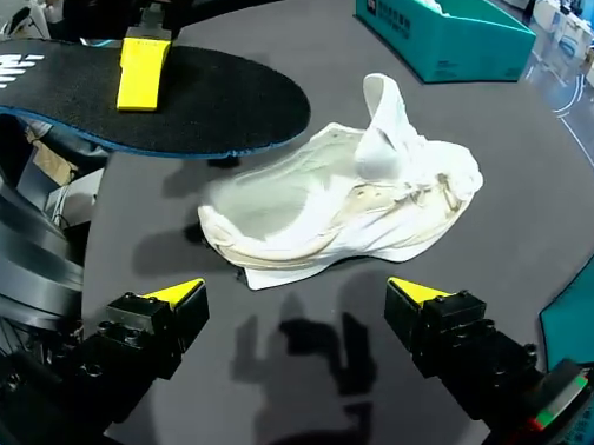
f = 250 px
- Depth ordering question: the spot at column 208, row 218 in front of the spot at column 418, row 298 relative to the camera? Answer yes or no.
- No
- Need to know how much deeper the spot at column 365, row 398 is than the spot at column 195, row 119. I need it in centimeters.
- About 8.2 centimetres
- In the actual world, the spot at column 208, row 218 is how far from the spot at column 224, row 160? I need it in centimeters.
- About 18.8 centimetres
- The spot at column 401, row 349 is how far from the camera? I need it in centimeters.
- About 20.9 centimetres
- Which of the spot at column 224, row 160 and the spot at column 195, row 241 is at the greater distance from the camera?
- The spot at column 224, row 160
- How far is it from the spot at column 365, row 398 over to the spot at column 195, row 119? I need it in centimeters.
- About 26.7 centimetres
- Estimate, in the real 3D scene, the distance from the spot at column 195, row 241 to the spot at column 401, row 349. I need it in centimeters.
- About 25.7 centimetres
